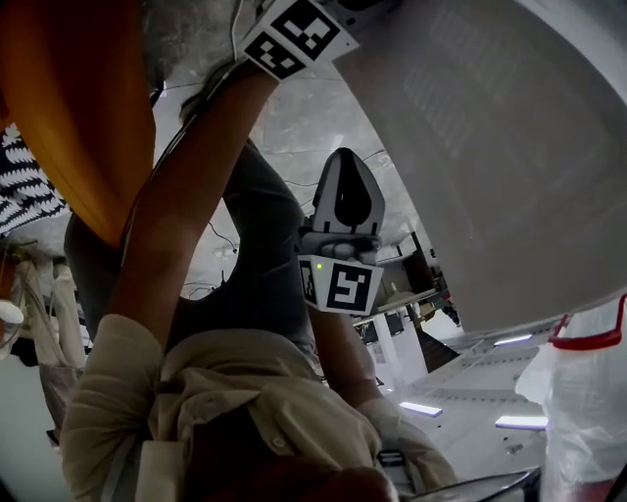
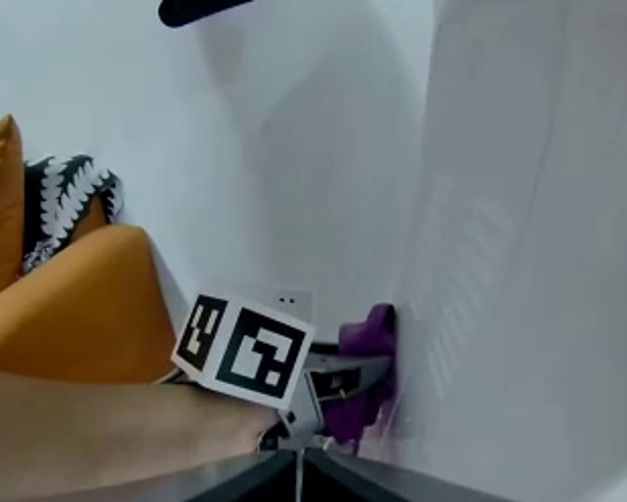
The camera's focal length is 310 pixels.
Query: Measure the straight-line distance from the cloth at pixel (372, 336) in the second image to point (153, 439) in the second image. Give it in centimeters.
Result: The direct distance between the cloth at pixel (372, 336) in the second image and point (153, 439) in the second image works out to 21 centimeters.
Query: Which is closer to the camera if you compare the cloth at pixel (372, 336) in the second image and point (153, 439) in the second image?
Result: The cloth at pixel (372, 336) in the second image and point (153, 439) in the second image differ in depth, and the closer of them is point (153, 439) in the second image.
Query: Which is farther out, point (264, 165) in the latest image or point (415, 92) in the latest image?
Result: Between point (264, 165) in the latest image and point (415, 92) in the latest image, the object deeper in the scene is point (264, 165) in the latest image.
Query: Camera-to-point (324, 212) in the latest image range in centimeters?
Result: The distance between the lens and point (324, 212) in the latest image is 42 centimeters.
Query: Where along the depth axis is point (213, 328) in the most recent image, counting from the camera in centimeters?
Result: From where the picture was taken, point (213, 328) in the most recent image is about 18 centimeters away.
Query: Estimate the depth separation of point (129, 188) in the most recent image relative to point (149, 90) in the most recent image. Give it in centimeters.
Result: Compared with point (149, 90) in the most recent image, point (129, 188) in the most recent image is farther from the lens by 7 centimeters.
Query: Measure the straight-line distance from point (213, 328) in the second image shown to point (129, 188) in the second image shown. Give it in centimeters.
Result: The vector from point (213, 328) in the second image shown to point (129, 188) in the second image shown has a length of 39 centimeters.
